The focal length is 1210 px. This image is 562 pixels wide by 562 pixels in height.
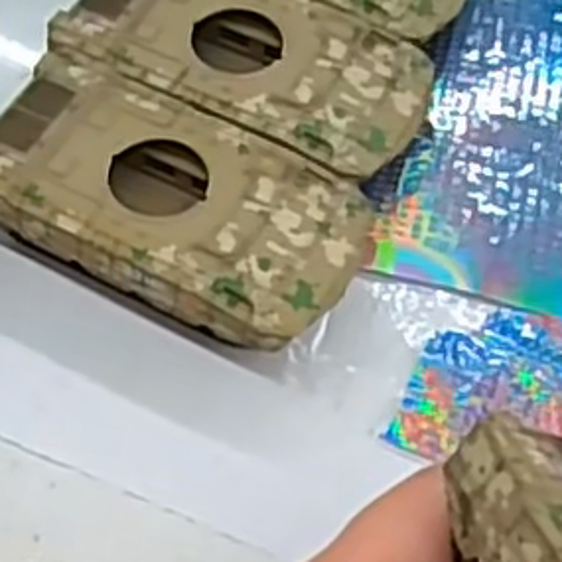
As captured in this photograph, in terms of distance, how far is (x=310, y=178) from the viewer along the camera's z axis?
301 millimetres

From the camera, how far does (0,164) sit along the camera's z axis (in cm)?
29.2

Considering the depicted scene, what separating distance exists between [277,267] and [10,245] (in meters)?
0.074

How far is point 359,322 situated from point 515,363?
0.040 meters

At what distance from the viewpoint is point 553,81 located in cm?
35.0

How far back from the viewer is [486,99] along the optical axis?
345mm

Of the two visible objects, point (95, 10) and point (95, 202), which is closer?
point (95, 202)

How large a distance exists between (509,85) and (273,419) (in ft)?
0.409

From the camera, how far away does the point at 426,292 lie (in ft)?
1.020

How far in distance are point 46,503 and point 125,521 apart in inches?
0.73

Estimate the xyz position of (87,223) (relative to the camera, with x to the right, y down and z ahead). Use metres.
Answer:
(-0.046, -0.014, 0.287)

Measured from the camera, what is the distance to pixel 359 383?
0.972 ft

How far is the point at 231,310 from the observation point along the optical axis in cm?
27.7

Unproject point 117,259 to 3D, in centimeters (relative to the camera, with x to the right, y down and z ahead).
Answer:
(-3.9, -0.5, 28.4)

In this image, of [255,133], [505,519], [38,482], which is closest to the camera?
[505,519]

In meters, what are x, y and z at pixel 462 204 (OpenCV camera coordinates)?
(0.048, -0.020, 0.326)

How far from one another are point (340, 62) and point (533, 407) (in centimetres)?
10.3

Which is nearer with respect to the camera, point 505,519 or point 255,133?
point 505,519

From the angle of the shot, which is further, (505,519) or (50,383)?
(50,383)

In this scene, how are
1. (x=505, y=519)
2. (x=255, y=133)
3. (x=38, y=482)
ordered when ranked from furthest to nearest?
(x=255, y=133), (x=38, y=482), (x=505, y=519)

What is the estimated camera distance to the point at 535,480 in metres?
0.189

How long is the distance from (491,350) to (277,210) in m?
0.064

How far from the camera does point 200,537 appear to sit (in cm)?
27.0
